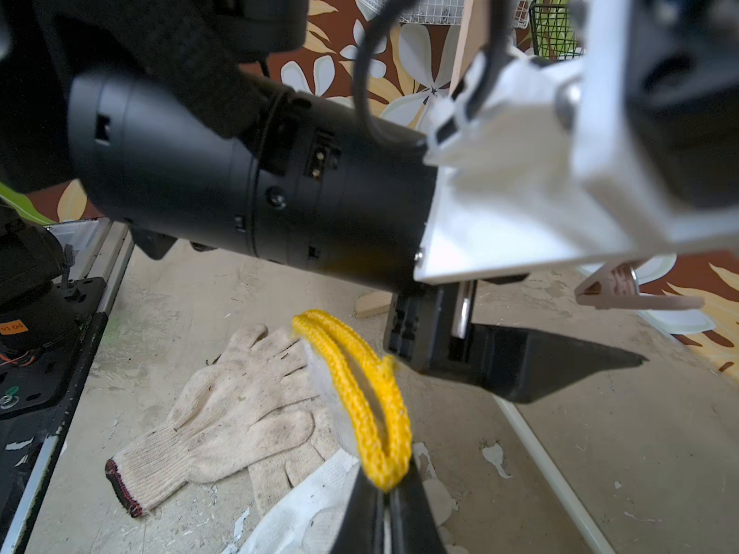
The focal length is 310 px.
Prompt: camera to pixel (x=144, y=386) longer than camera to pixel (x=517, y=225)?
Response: yes

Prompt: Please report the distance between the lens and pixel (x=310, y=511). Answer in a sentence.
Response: From the lens, pixel (x=310, y=511) is about 24.5 centimetres away.

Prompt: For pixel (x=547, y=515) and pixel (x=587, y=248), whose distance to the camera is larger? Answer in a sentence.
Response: Between pixel (x=547, y=515) and pixel (x=587, y=248), the greater distance from the camera belongs to pixel (x=547, y=515).

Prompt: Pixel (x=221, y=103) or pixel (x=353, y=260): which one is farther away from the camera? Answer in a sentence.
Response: Between pixel (x=353, y=260) and pixel (x=221, y=103), the one that lies farther from the camera is pixel (x=353, y=260).

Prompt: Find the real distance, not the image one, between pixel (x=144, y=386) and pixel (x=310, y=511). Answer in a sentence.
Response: The 3D distance between pixel (x=144, y=386) and pixel (x=310, y=511) comes to 23.5 centimetres.

